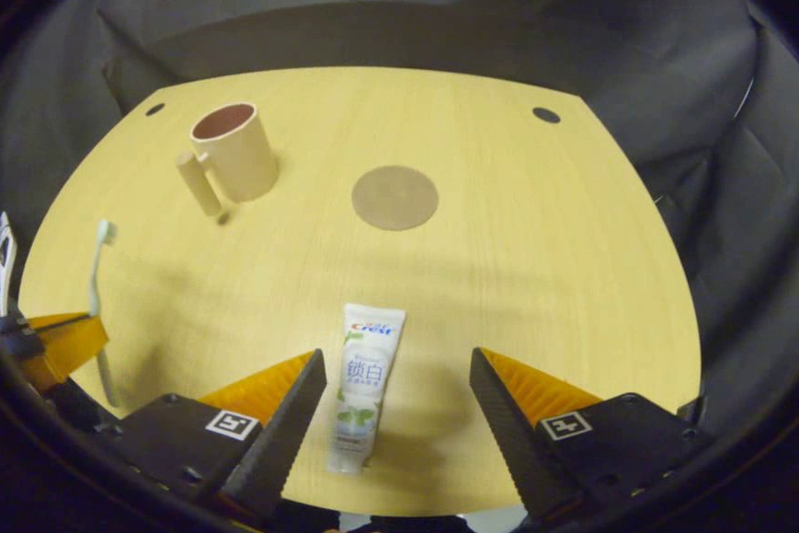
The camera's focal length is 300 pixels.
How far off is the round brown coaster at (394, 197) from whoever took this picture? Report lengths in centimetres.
About 31.1 cm from the camera.

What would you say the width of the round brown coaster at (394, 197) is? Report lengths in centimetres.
9.3 cm, roughly.

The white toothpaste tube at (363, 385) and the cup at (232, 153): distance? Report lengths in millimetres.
It comes to 254 mm.

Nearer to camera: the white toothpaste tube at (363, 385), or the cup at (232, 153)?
Closer: the white toothpaste tube

